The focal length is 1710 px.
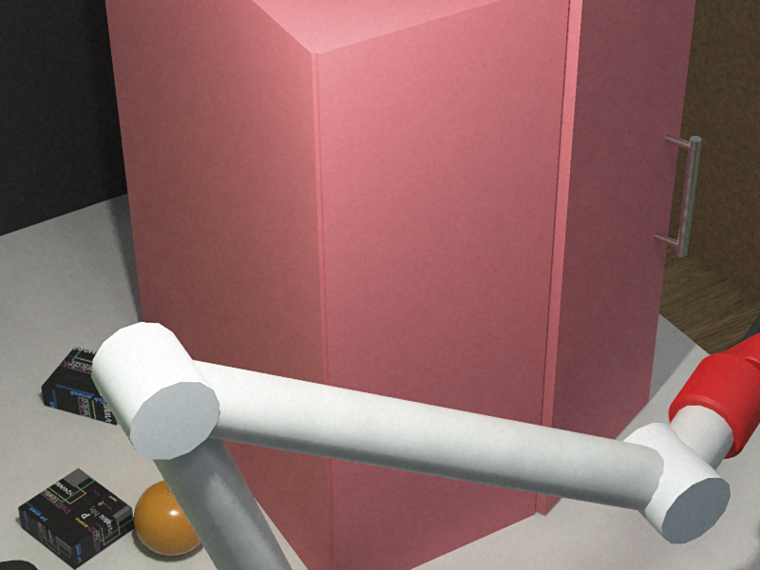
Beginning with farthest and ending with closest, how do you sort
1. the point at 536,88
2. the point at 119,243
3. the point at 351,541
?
the point at 119,243 > the point at 351,541 > the point at 536,88

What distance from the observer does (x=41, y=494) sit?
1715 millimetres

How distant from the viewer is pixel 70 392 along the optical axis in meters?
1.841

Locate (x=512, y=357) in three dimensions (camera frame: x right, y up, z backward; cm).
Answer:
(12.3, -6.7, -158.0)

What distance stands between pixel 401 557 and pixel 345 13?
580 millimetres

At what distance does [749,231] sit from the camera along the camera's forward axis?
3320 mm

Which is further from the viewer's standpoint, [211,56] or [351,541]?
[351,541]

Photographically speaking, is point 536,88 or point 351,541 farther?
point 351,541

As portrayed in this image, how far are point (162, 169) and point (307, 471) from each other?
33.4 cm

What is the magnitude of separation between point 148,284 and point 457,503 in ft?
1.417

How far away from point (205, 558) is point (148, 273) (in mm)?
326

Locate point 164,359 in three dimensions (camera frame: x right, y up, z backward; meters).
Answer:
(-0.154, -0.053, -1.218)

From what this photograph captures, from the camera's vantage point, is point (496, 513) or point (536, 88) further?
point (496, 513)

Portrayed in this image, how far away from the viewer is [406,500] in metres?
1.611

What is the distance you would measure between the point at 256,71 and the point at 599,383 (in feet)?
1.768

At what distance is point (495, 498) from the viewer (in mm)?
1682

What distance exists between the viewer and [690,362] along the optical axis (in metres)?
1.919

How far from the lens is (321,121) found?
4.296 feet

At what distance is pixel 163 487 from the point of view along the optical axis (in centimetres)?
166.7

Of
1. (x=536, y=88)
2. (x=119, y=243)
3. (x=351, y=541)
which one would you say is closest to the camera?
(x=536, y=88)

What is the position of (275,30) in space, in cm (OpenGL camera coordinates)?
(-8.0, 19.7, -132.0)

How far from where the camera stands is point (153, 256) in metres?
1.795

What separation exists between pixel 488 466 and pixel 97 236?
926 millimetres
